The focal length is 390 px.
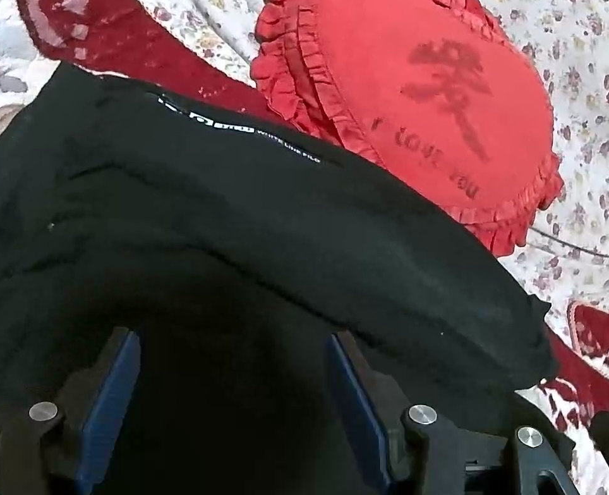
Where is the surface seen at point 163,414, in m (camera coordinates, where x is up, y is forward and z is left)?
(-0.075, 0.154, 0.061)

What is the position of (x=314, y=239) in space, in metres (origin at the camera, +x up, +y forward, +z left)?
(0.005, 0.231, -0.006)

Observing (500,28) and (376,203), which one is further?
(500,28)

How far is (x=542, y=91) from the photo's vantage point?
0.428 m

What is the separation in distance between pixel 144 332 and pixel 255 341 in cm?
5.6

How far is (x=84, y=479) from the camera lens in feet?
0.183

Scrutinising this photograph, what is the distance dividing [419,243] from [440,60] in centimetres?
20.4

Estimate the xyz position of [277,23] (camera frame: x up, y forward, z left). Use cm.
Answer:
(25.5, 39.3, 2.1)

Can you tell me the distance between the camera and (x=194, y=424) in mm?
159

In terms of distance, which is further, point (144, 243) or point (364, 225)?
point (364, 225)

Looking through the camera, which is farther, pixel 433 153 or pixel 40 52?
pixel 433 153

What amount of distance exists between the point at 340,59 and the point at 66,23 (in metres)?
0.261

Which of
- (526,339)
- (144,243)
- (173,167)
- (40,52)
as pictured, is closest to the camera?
(144,243)

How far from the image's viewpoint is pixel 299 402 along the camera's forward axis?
0.625 ft

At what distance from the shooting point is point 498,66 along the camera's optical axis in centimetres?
39.6

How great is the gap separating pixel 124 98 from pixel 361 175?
19.6cm

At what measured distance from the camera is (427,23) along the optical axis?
36.7 cm

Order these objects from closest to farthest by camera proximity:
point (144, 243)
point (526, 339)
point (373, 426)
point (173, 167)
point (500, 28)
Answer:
point (373, 426), point (144, 243), point (173, 167), point (526, 339), point (500, 28)

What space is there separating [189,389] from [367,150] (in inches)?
10.58

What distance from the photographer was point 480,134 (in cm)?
37.8

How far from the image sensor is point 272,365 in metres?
0.192

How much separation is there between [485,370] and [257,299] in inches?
7.40

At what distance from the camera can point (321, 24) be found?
13.73 inches
